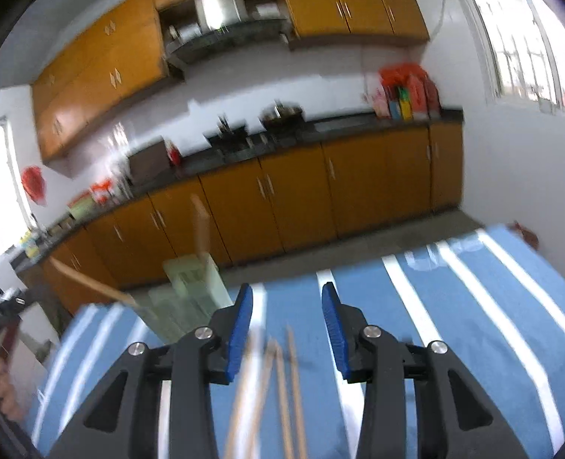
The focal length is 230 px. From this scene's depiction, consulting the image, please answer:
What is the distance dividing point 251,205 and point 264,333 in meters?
1.124

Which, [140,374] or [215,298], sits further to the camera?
[215,298]

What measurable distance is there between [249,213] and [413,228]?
1176 mm

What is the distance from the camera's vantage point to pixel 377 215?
4.919 ft

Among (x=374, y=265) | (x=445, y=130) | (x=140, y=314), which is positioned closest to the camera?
(x=140, y=314)

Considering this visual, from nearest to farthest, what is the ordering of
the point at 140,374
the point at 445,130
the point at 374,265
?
the point at 140,374
the point at 374,265
the point at 445,130

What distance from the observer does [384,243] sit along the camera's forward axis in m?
1.453

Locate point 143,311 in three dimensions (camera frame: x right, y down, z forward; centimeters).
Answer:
(-18.6, 10.8, 25.0)

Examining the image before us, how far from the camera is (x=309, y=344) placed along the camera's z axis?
11.80 inches

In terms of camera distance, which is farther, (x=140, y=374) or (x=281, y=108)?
(x=281, y=108)

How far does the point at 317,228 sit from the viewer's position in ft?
4.977

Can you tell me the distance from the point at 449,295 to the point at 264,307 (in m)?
0.325

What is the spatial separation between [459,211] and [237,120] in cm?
199.6

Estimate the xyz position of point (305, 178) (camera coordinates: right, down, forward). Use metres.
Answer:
(0.139, -0.308, 1.351)

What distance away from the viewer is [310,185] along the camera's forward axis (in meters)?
1.375

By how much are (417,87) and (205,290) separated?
6.107 ft

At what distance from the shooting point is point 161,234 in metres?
1.429

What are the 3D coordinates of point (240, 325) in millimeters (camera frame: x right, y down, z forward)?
(-18, 40, 90)

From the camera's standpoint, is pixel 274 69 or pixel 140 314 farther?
pixel 274 69

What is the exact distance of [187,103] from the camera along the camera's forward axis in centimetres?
155.7

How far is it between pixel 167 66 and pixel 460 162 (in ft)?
7.430

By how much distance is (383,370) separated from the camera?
2.25 inches

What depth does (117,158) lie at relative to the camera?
1.669m
